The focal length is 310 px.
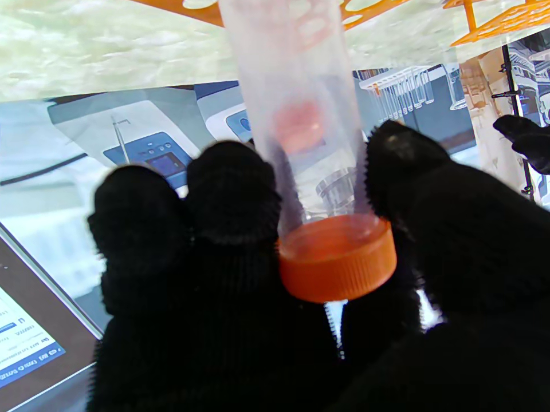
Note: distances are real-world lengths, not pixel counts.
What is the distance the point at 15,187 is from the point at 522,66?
6.646 feet

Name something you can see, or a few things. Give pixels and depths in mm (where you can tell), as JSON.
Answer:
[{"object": "orange cap", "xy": [336, 260], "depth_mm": 91}, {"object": "clear test tube", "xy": [295, 109]}]

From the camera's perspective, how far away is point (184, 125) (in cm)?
57.1

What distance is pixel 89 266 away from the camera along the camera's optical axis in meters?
0.468

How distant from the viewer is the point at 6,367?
41.0cm

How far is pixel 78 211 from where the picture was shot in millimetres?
469

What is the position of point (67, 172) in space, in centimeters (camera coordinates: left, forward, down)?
(29.8, 46.8, -4.8)

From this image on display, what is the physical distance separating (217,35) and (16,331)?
17.52 inches

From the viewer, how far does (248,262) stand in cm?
8.8

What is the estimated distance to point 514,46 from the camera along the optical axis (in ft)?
4.728

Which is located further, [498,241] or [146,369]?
[146,369]

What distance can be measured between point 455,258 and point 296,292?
4.9cm

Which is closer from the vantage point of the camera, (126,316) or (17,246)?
(126,316)

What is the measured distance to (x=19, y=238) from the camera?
42.9cm

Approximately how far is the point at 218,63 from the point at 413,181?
1.296ft

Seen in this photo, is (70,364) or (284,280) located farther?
(70,364)

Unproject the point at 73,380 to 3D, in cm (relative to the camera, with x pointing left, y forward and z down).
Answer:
(27.8, 44.4, 24.1)

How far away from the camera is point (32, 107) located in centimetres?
45.3
